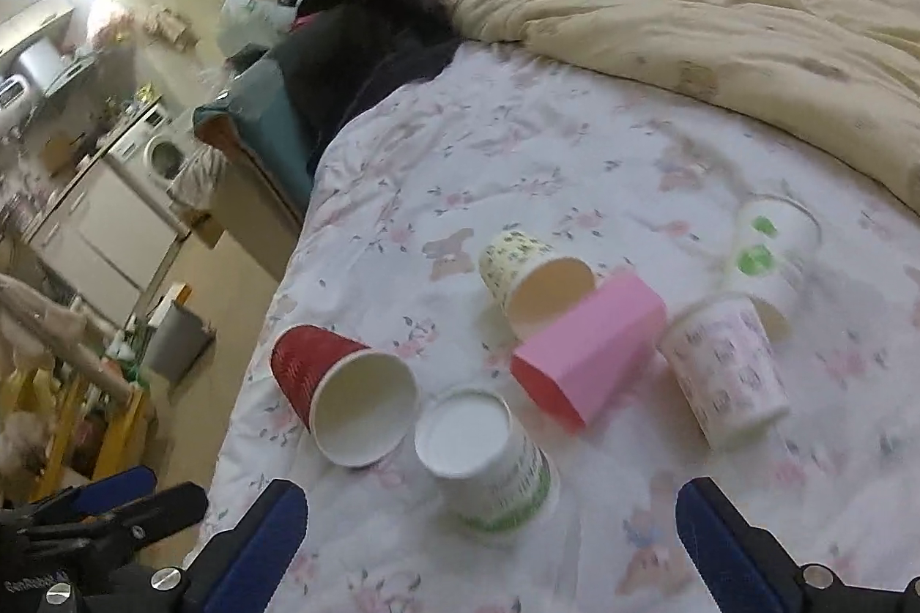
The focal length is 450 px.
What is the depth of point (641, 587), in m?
0.21
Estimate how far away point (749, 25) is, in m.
0.37
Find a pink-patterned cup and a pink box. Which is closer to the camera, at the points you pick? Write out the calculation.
Pink-patterned cup: pixel (725, 370), depth ≈ 21.5 cm
Pink box: pixel (594, 350), depth ≈ 25.5 cm
Comparison: 21.5 < 25.5
Answer: pink-patterned cup
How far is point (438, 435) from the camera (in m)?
0.23
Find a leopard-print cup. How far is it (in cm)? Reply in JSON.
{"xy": [535, 277], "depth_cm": 29.0}
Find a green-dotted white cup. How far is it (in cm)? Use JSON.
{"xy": [773, 255], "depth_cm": 23.9}
